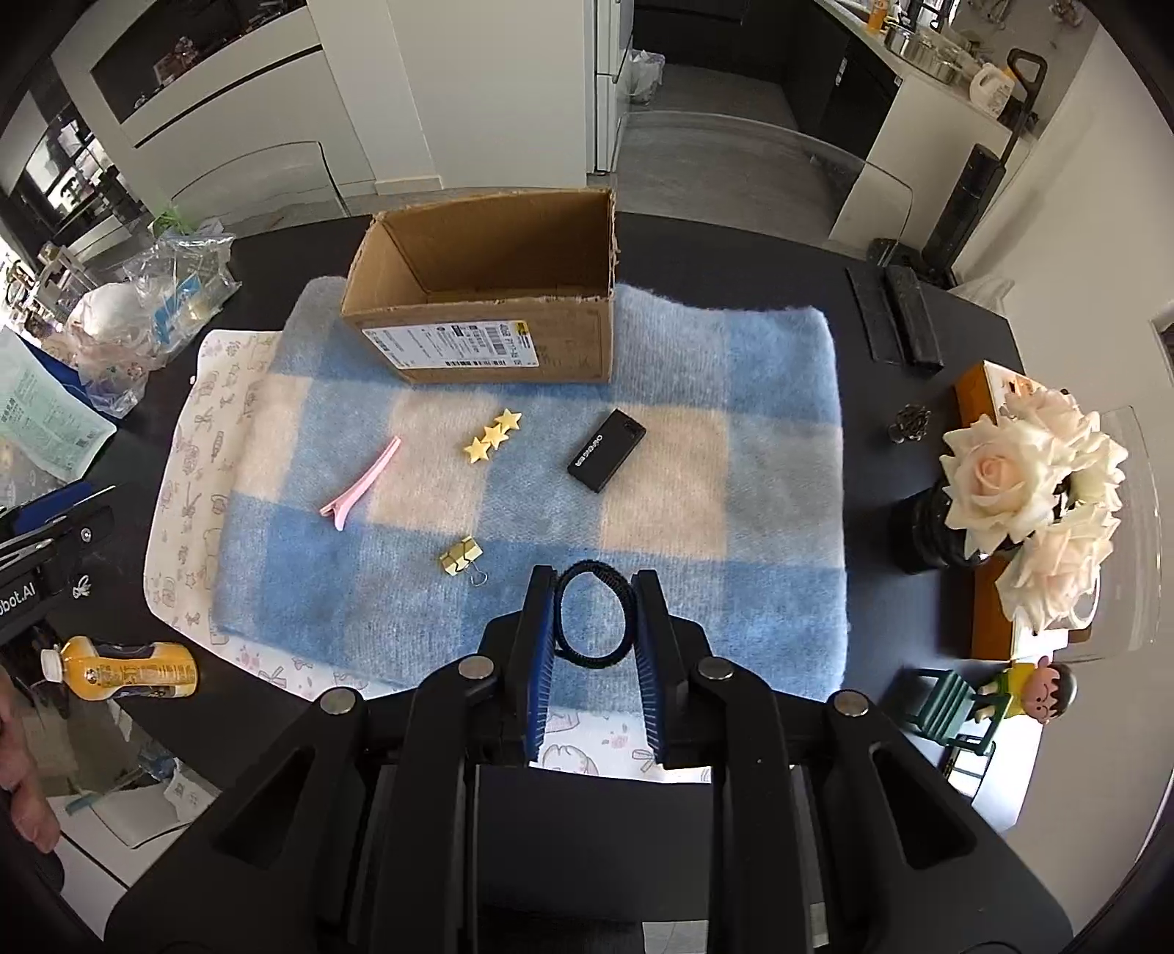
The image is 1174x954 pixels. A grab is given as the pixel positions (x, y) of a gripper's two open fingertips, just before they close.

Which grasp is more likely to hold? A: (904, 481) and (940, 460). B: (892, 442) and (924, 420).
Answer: B

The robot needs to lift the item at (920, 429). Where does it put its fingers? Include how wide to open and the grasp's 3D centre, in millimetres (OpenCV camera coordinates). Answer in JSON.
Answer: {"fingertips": [[903, 401], [910, 448]], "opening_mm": 52, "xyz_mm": [327, -44, 382]}

